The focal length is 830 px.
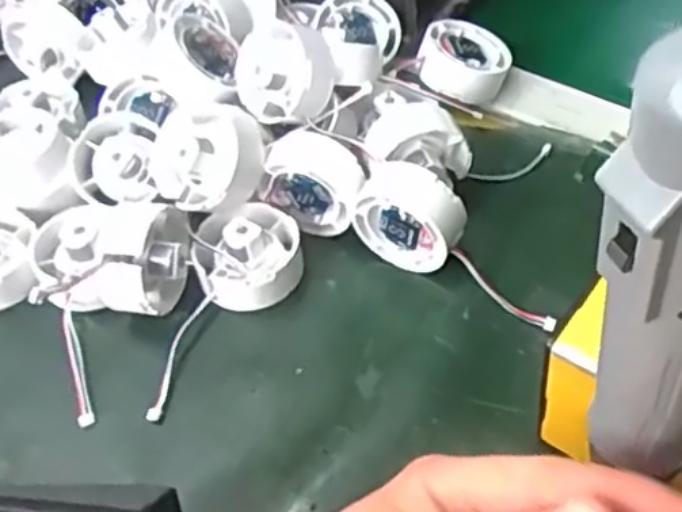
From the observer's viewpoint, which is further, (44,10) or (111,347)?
(44,10)

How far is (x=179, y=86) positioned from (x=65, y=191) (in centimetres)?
8.6

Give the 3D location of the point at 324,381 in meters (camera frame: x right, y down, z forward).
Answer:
(-0.007, 0.058, 0.394)

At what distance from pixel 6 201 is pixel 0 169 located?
0.68 inches

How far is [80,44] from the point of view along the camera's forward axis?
52.7 centimetres

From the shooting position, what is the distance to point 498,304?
15.85 inches

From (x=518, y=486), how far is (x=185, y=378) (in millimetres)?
216

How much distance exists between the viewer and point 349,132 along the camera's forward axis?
0.475 m

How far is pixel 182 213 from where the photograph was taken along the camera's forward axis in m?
0.438

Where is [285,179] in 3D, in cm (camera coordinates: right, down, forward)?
(-2.8, -4.0, 43.4)

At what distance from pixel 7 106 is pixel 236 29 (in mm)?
143

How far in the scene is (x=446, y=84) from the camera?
1.635ft

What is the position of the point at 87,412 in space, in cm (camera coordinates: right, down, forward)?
(-11.7, 7.2, 40.0)

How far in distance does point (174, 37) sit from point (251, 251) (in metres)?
0.131

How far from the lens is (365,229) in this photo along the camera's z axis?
0.433m

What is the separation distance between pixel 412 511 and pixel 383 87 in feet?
0.987

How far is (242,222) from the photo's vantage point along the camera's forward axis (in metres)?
0.428

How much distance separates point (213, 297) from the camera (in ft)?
1.404

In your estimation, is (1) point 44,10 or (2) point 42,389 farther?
(1) point 44,10

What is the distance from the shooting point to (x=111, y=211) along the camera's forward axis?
44.6 cm
